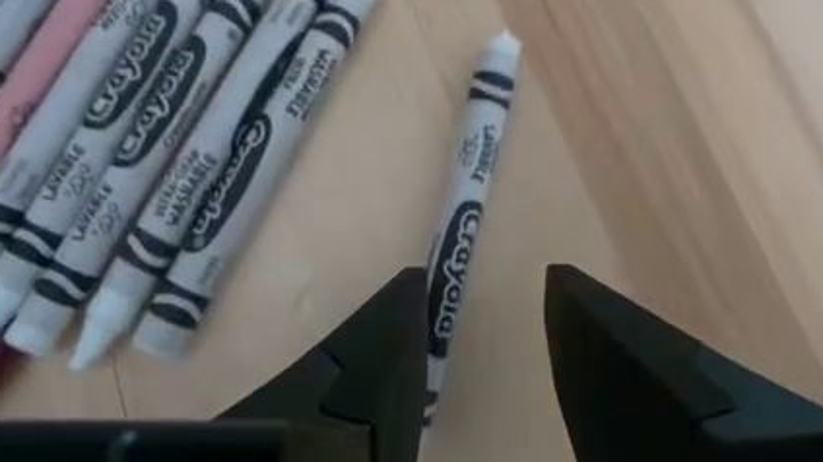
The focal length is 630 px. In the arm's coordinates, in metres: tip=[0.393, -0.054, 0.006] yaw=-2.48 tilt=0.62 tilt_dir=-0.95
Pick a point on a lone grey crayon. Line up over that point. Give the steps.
Lone grey crayon: pixel (468, 216)
Where the gripper would land: (487, 293)
Gap right in the picture ≈ -0.003 m
Gap up in the picture ≈ 0.014 m
Picture right, in the arm's axes = (cos(yaw), sin(yaw)) = (cos(-2.48), sin(-2.48)) = (-0.789, -0.614)
Picture up, in the arm's axes = (-sin(yaw), cos(yaw)) = (0.614, -0.789)
Move = gap right * picture right + gap up * picture up = -0.003 * (-0.789, -0.614) + 0.014 * (0.614, -0.789) = (0.011, -0.009) m
Goal = tip + move = (0.393, -0.054) + (0.011, -0.009) = (0.404, -0.063) m
Distance to move = sqrt(0.011^2 + (-0.009)^2) = 0.014 m
Lined up already (within 0.02 m)? 0.014 < 0.02, so yes
